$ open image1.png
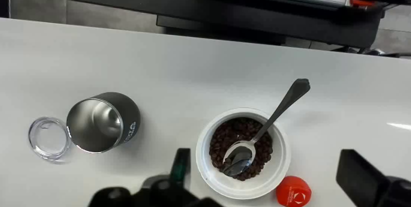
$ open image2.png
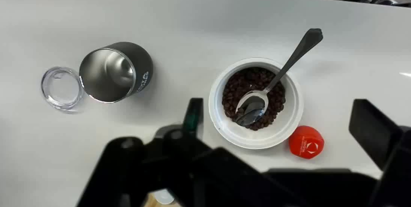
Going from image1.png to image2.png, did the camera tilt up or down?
Down
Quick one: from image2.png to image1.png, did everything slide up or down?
Down
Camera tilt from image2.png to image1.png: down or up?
Up
